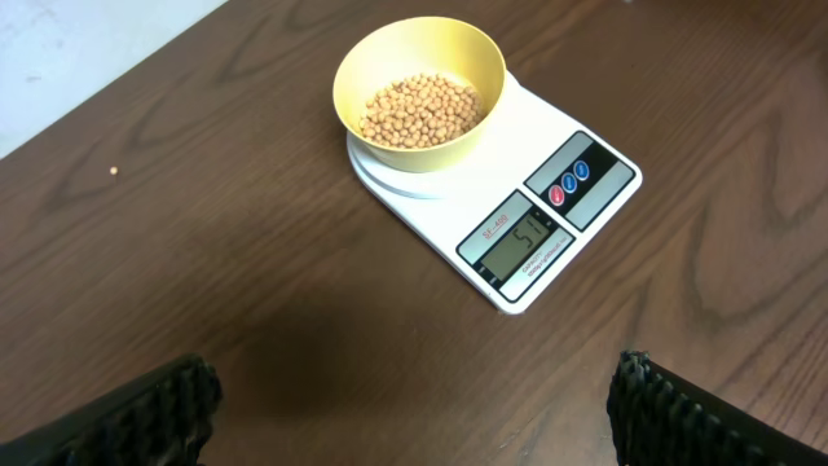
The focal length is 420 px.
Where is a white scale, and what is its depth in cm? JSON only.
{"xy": [507, 211], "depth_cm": 30.3}
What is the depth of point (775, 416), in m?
0.25
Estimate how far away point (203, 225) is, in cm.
35.3
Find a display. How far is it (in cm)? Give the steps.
Position in the image: (527, 234)
Endpoints: (491, 271), (540, 222)
Apparent size = √((540 − 491)² + (271 − 222)²) = 69 px
True size ≈ 5.1 cm
Distance from the camera = focal length × true size / apparent size = 420 × 5.1 / 69 = 31.0 cm
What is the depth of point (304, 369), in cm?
29.0
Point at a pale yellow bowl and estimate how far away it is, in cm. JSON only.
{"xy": [418, 45], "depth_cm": 32.2}
